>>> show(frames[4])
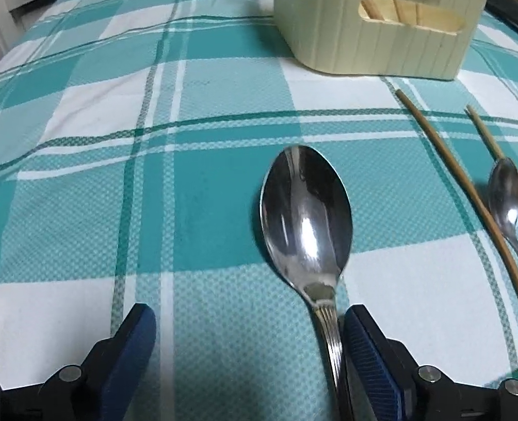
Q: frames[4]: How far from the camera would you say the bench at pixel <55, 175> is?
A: 16.1cm
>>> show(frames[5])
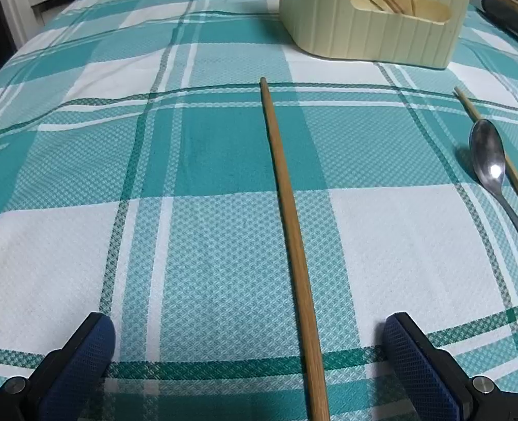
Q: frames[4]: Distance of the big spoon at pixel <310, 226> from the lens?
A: 12.6cm
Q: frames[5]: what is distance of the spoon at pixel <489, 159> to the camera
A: 14.9cm
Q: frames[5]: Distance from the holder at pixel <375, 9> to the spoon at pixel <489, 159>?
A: 14.4cm
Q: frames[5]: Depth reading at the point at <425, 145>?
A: 17.4cm
